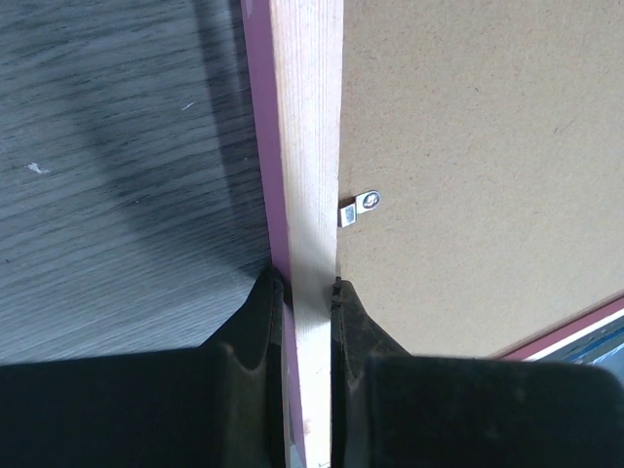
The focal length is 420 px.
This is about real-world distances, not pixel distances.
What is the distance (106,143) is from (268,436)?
0.073 m

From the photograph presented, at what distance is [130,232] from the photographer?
0.116 m

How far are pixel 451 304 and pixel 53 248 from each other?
16.8 cm

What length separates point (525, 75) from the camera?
0.129 metres

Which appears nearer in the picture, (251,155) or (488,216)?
(251,155)

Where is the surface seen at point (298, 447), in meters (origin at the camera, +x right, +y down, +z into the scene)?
(-0.007, 0.110, 0.217)

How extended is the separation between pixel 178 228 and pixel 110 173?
2.5 centimetres

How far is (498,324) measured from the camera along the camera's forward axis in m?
0.246

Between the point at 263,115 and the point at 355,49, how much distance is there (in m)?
0.027

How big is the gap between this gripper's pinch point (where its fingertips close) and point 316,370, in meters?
0.039

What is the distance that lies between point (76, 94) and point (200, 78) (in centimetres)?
2.6

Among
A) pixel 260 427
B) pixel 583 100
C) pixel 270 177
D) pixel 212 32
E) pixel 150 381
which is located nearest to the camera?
pixel 150 381

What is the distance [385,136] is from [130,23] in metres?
0.070

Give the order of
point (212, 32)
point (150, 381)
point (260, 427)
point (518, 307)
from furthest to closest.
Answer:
point (518, 307) > point (212, 32) > point (260, 427) > point (150, 381)

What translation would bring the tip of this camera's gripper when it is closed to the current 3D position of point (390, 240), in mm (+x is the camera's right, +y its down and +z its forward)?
(28, -16, 2)

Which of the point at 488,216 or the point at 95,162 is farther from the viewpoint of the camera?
the point at 488,216

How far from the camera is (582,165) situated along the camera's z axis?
176 millimetres

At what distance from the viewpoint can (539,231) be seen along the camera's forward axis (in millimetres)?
195

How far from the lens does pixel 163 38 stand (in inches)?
3.50

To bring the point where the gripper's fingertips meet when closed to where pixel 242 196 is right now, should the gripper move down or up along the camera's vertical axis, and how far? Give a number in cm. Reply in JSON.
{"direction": "up", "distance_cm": 3.0}

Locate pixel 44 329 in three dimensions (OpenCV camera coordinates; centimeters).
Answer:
(-7.9, 2.8, 12.5)

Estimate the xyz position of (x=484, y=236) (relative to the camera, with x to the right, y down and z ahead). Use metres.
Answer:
(0.073, 0.001, 0.177)

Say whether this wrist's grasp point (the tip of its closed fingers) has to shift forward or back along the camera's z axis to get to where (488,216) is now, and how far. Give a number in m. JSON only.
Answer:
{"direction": "forward", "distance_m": 0.020}

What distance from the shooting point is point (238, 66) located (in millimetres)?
99

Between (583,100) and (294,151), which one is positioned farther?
(583,100)

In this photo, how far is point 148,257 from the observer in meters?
0.124

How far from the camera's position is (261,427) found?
0.206 feet
